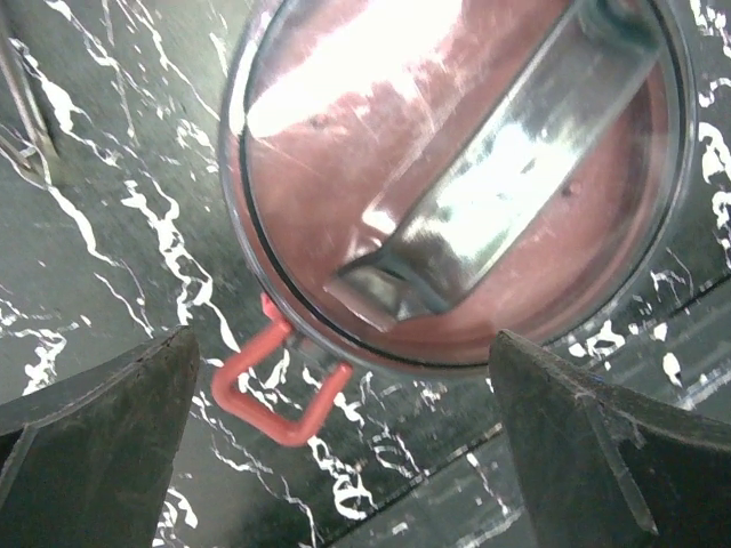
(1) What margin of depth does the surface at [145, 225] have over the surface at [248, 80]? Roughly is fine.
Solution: 17 centimeters
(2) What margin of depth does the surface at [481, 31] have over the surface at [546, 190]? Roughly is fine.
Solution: 3 centimeters
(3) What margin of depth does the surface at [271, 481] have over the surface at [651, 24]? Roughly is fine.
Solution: 21 centimeters
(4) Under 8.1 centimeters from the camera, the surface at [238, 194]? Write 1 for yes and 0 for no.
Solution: 0
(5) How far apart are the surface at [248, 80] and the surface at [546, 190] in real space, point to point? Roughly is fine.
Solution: 8 centimeters
